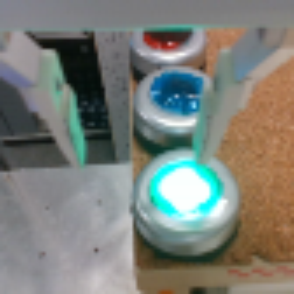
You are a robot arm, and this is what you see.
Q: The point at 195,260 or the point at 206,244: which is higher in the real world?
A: point at 206,244
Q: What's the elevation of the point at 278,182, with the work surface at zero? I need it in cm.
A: 0.0
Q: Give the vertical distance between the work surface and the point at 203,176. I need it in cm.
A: 3.9
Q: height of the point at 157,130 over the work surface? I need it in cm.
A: 3.3
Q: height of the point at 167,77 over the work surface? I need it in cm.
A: 4.4
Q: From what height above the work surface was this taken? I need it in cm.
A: 23.4
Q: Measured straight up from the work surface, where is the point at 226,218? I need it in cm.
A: 3.2
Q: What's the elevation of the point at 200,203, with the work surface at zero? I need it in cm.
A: 3.8
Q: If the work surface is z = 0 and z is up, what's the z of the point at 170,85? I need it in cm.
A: 4.4
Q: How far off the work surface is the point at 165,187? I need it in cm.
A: 3.9
